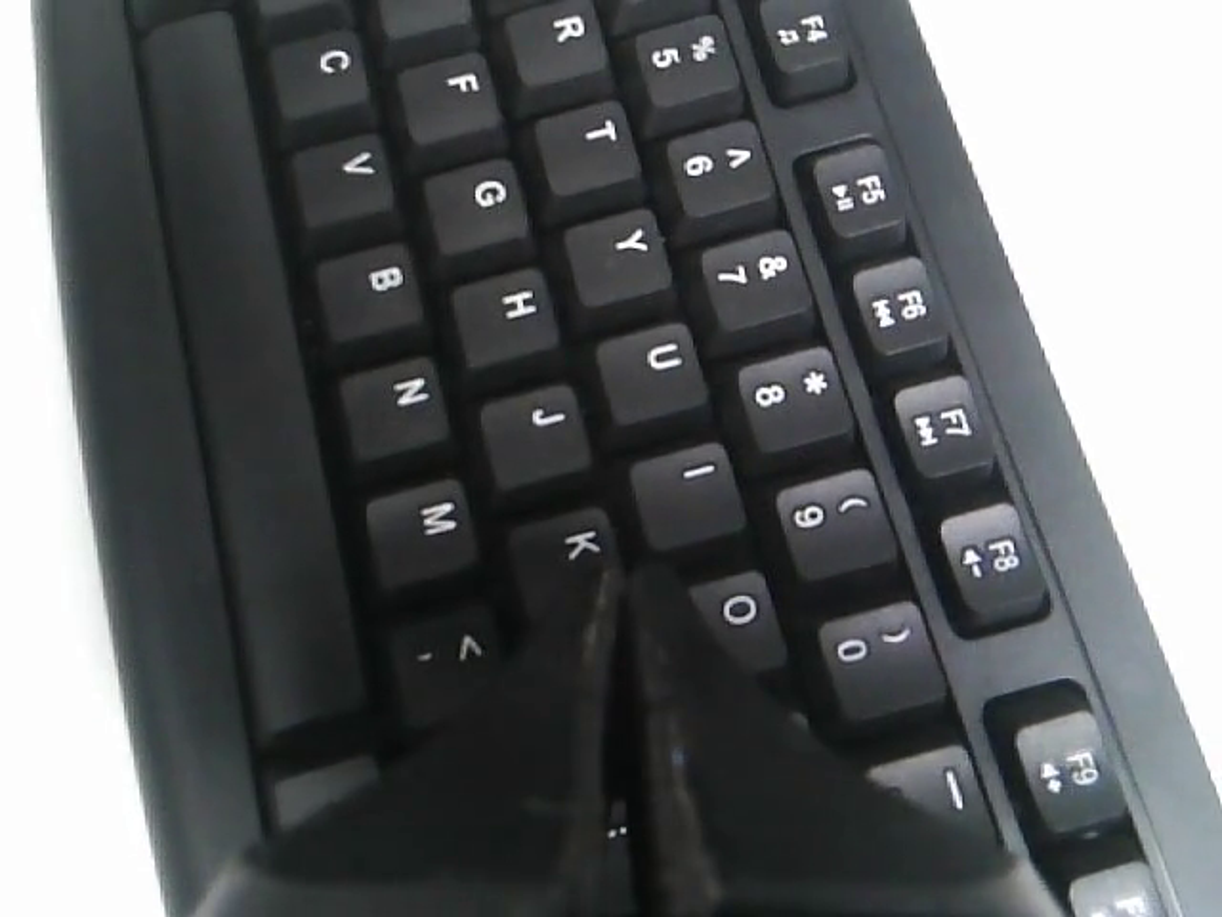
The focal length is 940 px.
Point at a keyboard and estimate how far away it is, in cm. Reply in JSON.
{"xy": [478, 304], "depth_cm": 14.4}
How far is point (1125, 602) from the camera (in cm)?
13.4
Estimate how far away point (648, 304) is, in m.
0.144
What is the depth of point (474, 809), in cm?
6.2
